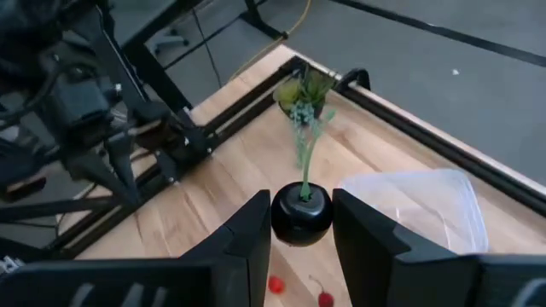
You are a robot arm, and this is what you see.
What margin of depth does the spot at pixel (394, 111) have over the spot at pixel (83, 85)? 253 millimetres, approximately.
What margin of depth does the spot at pixel (254, 148) have over the dark berry seen at (300, 212)? 518 millimetres, approximately.
What margin of depth does the spot at pixel (206, 134) have over the spot at pixel (369, 283)? 596 millimetres, approximately.
What margin of depth does the spot at pixel (211, 77) have over the spot at pixel (467, 208)? 1935 millimetres, approximately.
need distance the spot at pixel (467, 208) to the dark berry seen at (300, 212) My estimate is 427 millimetres.
Estimate, in the real 3D scene, the distance from the spot at pixel (211, 77) to the spot at pixel (254, 148). My estimate is 1920 millimetres.
how far apart the spot at pixel (369, 283) and the spot at pixel (83, 85) About 344 millimetres apart.
